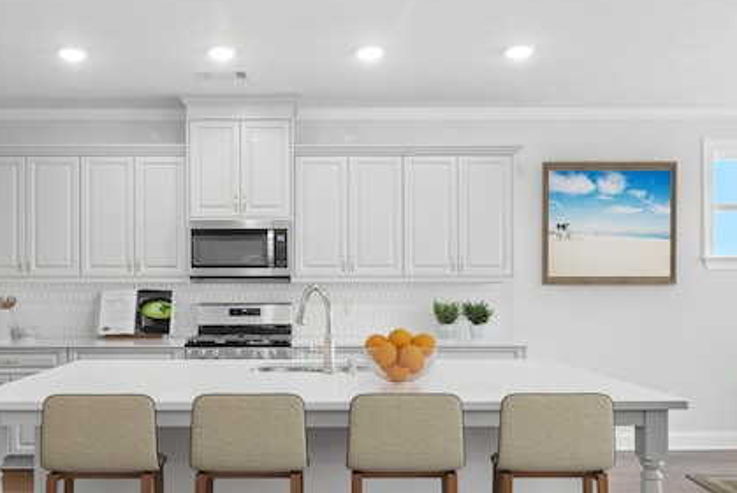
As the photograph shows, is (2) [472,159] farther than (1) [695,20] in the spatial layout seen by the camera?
Yes

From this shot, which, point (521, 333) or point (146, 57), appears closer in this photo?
point (146, 57)

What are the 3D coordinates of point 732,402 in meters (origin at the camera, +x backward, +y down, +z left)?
(-6.59, 1.21, -2.80)

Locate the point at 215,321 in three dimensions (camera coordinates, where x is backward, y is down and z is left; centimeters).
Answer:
(-621, 57, 116)

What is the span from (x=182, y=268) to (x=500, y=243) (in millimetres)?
2333

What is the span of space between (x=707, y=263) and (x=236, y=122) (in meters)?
3.76

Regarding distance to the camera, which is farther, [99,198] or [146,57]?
[99,198]

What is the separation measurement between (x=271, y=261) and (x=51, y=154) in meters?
1.79

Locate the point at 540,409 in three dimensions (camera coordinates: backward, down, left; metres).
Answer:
(-2.68, 0.52, -0.55)

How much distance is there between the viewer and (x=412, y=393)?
8.97 feet

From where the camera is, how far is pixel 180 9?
163 inches

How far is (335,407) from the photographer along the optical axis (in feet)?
9.03

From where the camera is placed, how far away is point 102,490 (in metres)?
3.19

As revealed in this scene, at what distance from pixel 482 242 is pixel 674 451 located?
220 centimetres

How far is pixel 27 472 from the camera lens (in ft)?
18.1

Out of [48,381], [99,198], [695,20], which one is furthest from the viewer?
[99,198]

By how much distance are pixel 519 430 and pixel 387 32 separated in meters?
2.61

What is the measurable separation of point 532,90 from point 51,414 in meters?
4.35

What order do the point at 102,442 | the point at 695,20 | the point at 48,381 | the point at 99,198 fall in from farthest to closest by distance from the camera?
the point at 99,198 → the point at 695,20 → the point at 48,381 → the point at 102,442

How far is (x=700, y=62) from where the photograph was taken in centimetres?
531

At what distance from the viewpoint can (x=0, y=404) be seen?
2668mm

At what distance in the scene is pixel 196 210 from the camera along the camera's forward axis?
5.90 m

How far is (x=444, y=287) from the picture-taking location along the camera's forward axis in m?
6.45
